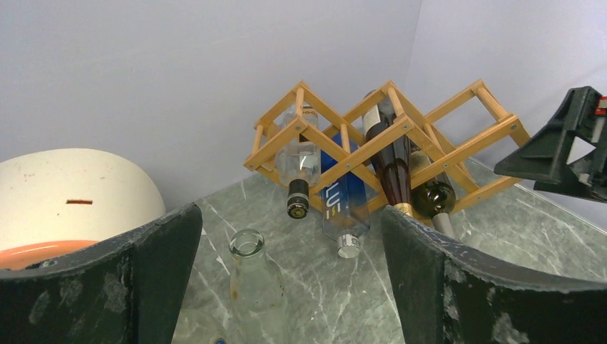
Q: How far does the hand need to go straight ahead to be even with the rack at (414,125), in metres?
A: Roughly 0.25 m.
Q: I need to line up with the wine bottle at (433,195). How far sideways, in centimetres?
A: Right: 22 cm.
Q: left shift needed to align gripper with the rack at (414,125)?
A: Nope.
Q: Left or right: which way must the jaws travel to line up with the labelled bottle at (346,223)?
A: Right.
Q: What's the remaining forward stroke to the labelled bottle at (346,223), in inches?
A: Roughly 6 in.
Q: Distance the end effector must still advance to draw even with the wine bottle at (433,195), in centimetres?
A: Roughly 22 cm.
